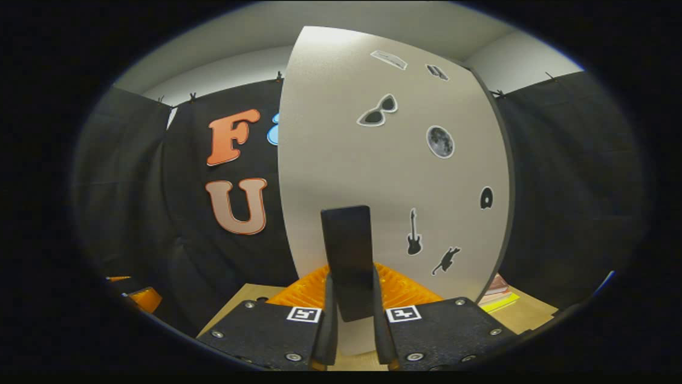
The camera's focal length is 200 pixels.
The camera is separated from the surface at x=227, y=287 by seventy-three centimetres.
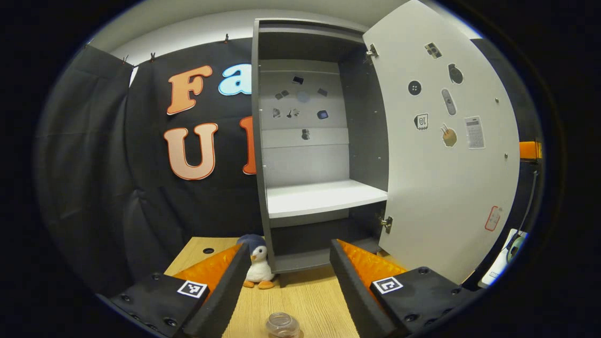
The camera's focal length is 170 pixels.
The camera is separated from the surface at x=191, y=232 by eighty centimetres.
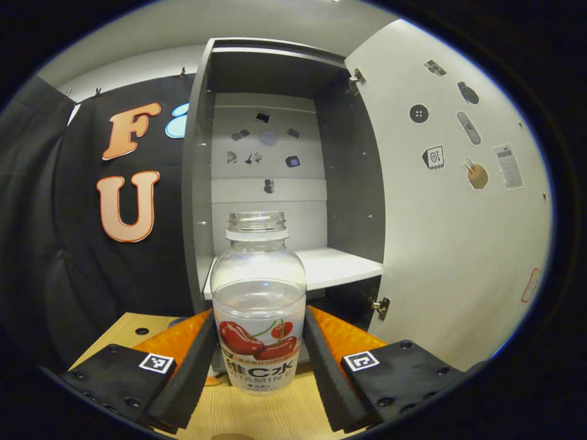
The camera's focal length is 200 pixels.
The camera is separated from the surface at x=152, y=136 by sixty-two centimetres.
